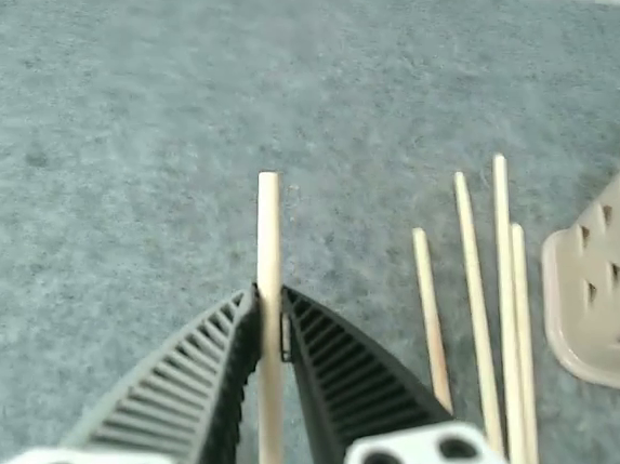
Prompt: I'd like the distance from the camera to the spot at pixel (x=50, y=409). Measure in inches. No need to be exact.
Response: Around 8in.

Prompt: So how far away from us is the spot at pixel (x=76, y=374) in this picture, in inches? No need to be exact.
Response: It's about 8in away.

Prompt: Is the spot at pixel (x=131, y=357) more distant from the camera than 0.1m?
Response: Yes

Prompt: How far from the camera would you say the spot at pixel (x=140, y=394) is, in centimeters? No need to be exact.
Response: Around 9cm.

